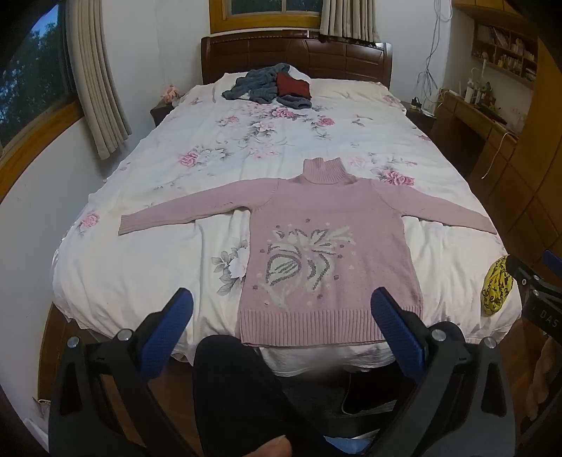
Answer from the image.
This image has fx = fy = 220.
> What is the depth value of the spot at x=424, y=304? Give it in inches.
16.5 inches, roughly.
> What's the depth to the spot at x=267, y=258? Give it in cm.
It's 51.3 centimetres away.
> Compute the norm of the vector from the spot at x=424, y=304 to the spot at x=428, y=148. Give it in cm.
I'd say 93.6 centimetres.
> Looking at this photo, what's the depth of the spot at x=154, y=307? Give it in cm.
The spot at x=154, y=307 sits about 42.0 centimetres away.
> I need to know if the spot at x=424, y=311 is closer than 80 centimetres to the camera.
yes
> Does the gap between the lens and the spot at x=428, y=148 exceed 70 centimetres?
yes
